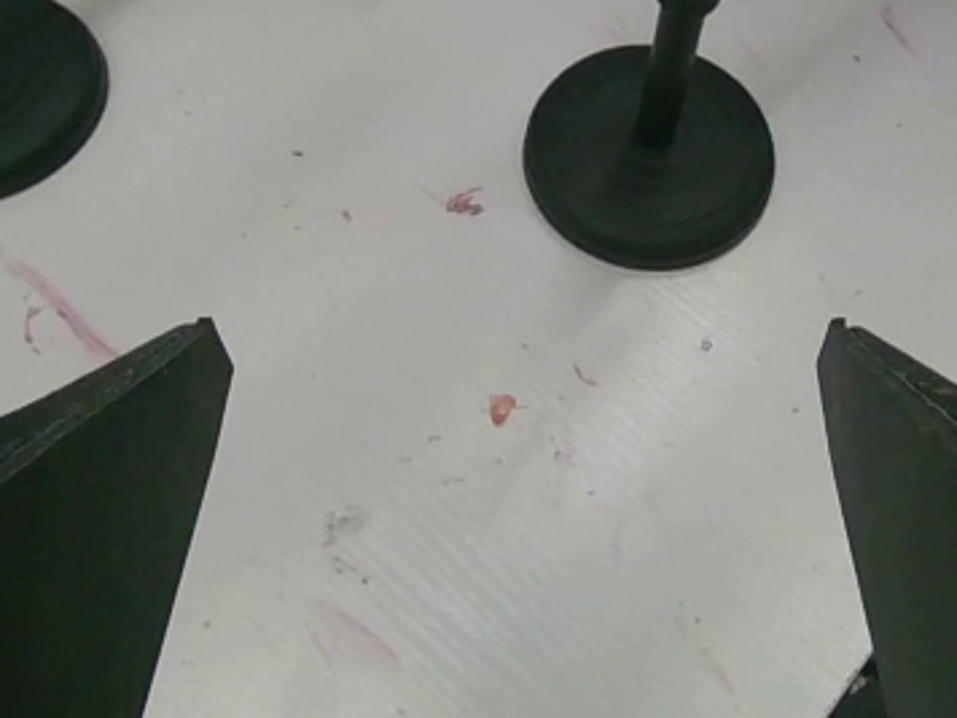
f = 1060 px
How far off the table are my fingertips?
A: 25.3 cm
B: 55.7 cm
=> A
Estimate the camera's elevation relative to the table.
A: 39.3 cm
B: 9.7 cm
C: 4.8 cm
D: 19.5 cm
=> A
